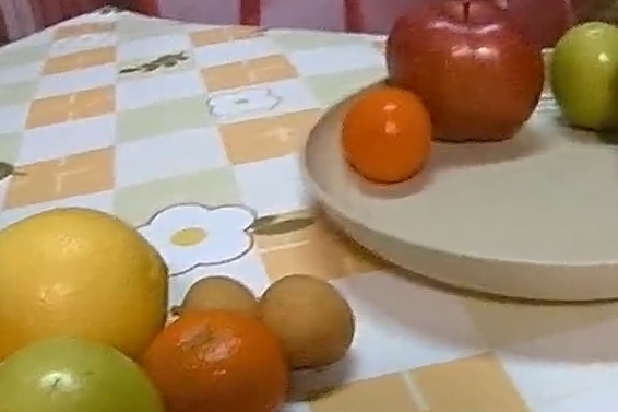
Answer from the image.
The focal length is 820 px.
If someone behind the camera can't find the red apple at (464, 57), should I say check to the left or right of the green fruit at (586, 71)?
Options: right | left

left

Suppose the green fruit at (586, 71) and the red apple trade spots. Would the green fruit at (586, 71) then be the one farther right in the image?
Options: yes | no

no

